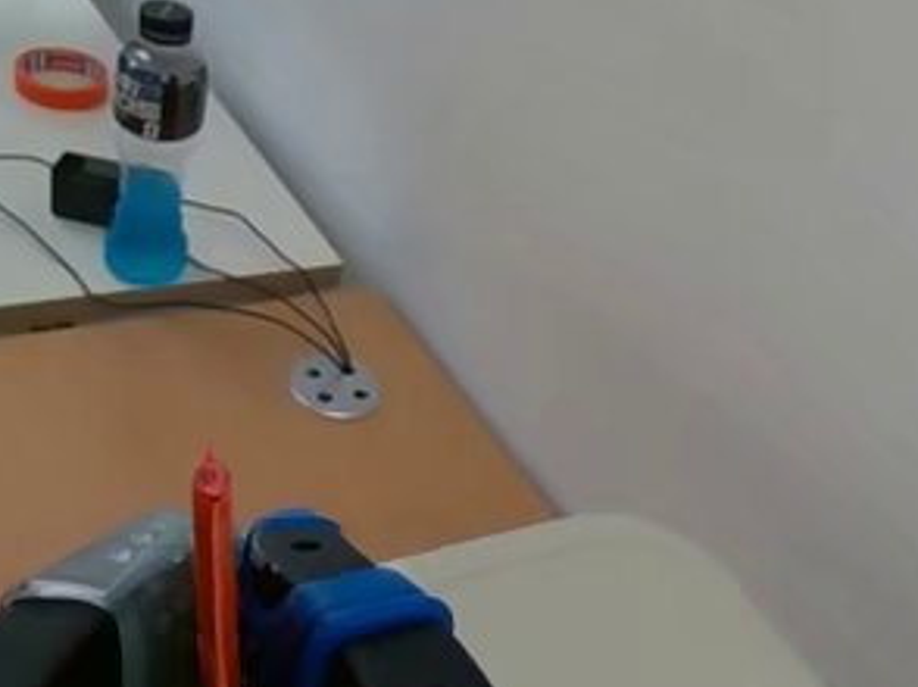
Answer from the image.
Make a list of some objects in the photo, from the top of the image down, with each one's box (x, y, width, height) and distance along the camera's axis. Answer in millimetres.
1. clear plastic bottle: [106, 0, 103, 287], 881 mm
2. black power adapter: [50, 153, 72, 75], 1016 mm

